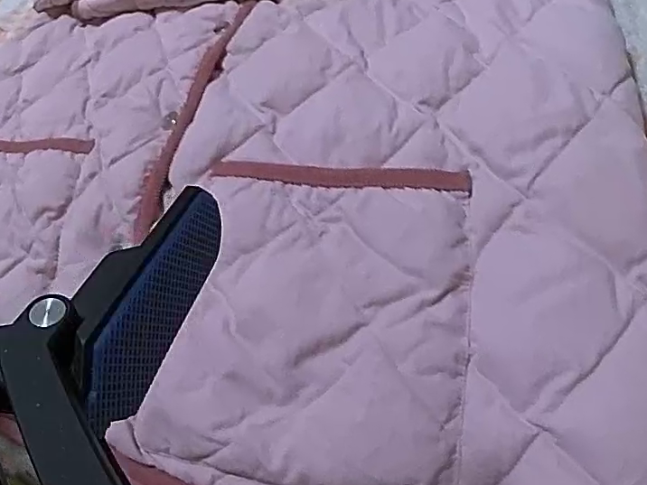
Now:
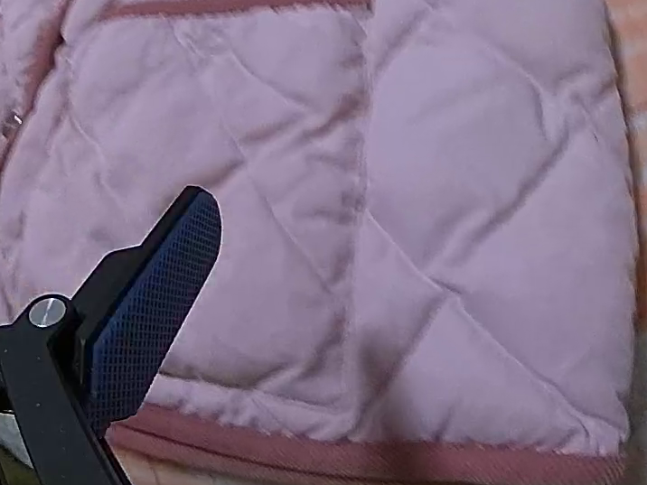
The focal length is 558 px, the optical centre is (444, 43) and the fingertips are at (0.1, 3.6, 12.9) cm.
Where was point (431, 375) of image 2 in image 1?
out of view
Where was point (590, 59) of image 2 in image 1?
out of view
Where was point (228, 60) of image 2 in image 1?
[343, 230]
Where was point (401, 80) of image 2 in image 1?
[501, 262]
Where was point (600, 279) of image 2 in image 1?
out of view
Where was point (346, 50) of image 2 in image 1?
[453, 233]
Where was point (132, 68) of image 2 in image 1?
[254, 230]
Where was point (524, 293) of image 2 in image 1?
[600, 432]
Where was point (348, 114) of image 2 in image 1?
[457, 287]
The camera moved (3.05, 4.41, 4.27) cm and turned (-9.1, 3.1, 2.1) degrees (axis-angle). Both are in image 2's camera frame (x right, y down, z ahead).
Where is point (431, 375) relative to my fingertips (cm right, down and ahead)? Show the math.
Same point in image 1: out of view, so can't triangulate
Estimated depth ≈ 13.9 cm
Right of the camera ≈ -0.4 cm
Down from the camera ≈ 9.5 cm
Offset = (right, down, depth) − fingertips = (-0.4, 9.5, 13.9) − (0.1, 3.6, 12.9) = (-0.5, 5.9, 1.0) cm
Between the fingers? no
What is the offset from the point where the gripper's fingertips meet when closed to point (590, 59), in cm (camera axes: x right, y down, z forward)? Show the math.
Same point in image 1: out of view, so can't triangulate
Estimated depth ≈ 19.5 cm
Right of the camera = (x − centre x) × depth ÷ focal length = (590 − 444) × 19.5 ÷ 558 = 5.1 cm
Down from the camera = (y − centre y) × depth ÷ focal length = (59 − 43) × 19.5 ÷ 558 = 0.6 cm
Offset = (right, down, depth) − fingertips = (5.1, 0.6, 19.5) − (0.1, 3.6, 12.9) = (5.0, -3.0, 6.6) cm
Between the fingers? no
